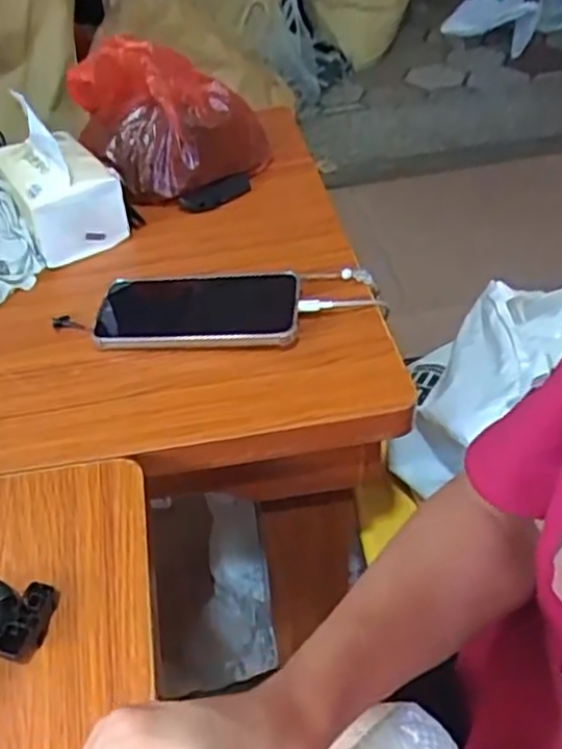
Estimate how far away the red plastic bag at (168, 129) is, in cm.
71.8
